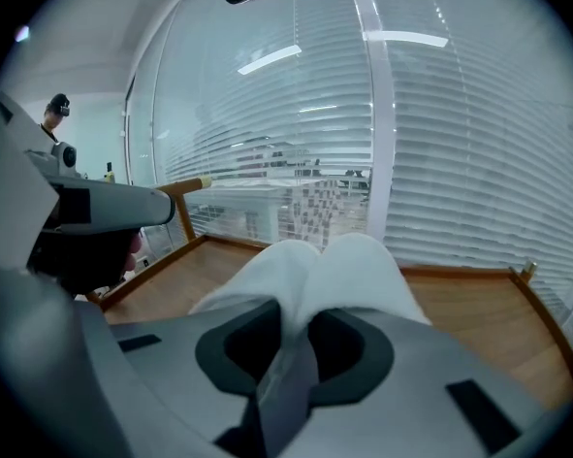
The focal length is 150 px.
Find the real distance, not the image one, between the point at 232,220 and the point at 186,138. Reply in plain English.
Best guess: 38.6 cm.

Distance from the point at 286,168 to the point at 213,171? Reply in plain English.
About 27.9 cm, straight-line.

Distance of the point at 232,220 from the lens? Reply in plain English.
48.7 cm or so.

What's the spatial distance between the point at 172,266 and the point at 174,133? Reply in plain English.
Approximately 62.3 cm.

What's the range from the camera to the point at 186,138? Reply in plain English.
I'd estimate 46.0 cm.

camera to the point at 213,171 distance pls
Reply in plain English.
Maybe 44.8 cm.

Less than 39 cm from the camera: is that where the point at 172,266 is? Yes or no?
yes

